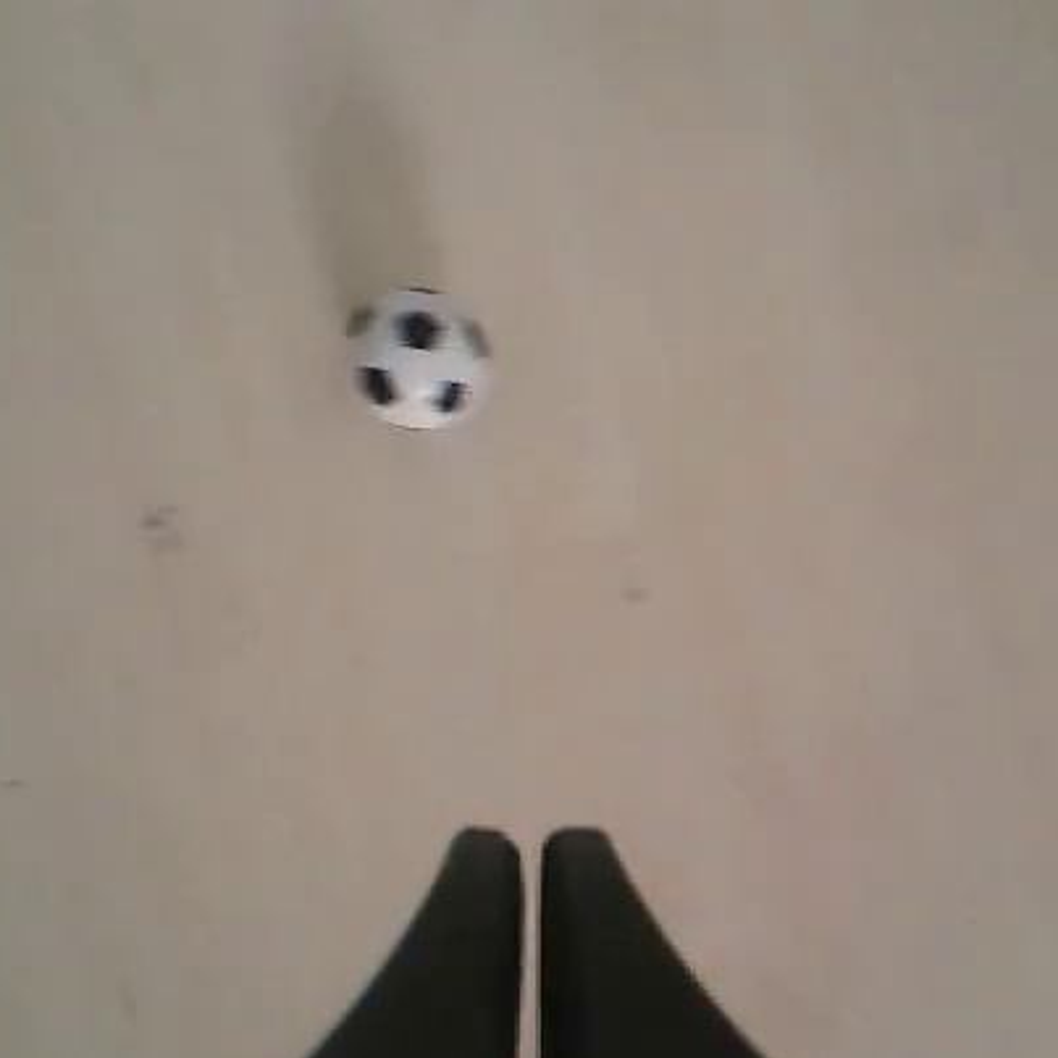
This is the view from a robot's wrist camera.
Looking at the picture, what's the actual width of the ball seen at (418, 347) (centimetres)? No need to be exact. Just the number. -> 3
Estimate the distance from the camera to the ball seen at (418, 347). Measure in centimetres. No need to be exact. Just the number. -> 31
